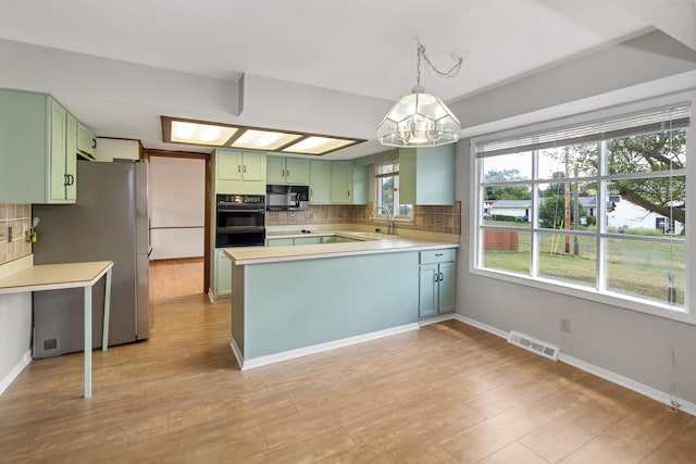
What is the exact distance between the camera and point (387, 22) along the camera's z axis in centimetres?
199

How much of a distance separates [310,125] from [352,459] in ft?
8.81

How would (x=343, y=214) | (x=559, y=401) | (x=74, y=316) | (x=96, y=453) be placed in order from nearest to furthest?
1. (x=96, y=453)
2. (x=559, y=401)
3. (x=74, y=316)
4. (x=343, y=214)

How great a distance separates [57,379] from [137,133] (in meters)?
2.42

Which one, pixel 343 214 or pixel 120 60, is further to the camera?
pixel 343 214

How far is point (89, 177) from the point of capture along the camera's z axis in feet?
10.3

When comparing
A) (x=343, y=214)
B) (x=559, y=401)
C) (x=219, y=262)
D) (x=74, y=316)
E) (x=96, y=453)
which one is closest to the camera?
(x=96, y=453)

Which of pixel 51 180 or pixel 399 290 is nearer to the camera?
pixel 51 180

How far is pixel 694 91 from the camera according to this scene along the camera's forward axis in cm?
224

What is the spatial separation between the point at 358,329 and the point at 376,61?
7.84 feet

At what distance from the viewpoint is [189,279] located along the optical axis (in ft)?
20.2

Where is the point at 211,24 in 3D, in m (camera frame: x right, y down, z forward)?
(-0.81, -1.23, 2.03)

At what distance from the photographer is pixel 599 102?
2535 millimetres

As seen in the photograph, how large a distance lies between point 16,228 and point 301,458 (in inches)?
110

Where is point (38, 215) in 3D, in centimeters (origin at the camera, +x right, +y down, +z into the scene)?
(-269, -14, 299)

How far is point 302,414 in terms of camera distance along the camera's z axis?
2238 mm

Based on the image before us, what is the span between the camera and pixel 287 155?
5250 mm

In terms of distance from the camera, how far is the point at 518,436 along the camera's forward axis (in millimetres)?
2033

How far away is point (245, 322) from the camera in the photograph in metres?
2.84

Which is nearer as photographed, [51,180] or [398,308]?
[51,180]

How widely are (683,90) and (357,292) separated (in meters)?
2.85

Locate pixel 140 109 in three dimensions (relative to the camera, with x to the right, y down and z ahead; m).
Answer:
(-1.68, -1.00, 2.79)

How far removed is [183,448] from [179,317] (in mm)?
2427
